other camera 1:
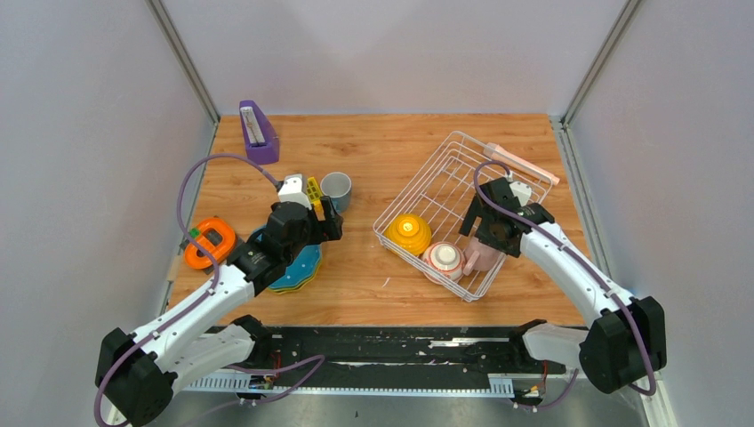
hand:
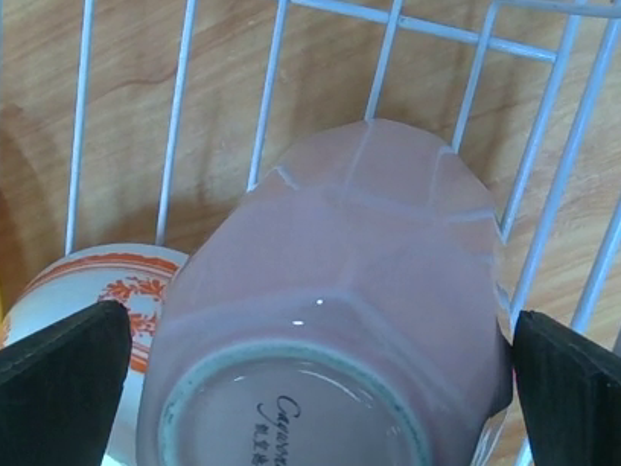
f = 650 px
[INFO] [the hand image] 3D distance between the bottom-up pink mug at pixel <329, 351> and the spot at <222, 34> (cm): 15.1
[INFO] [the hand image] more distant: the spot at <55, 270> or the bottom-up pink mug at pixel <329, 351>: spot at <55, 270>
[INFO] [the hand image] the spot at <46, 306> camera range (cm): 20.6
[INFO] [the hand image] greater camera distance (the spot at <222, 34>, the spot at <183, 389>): spot at <222, 34>
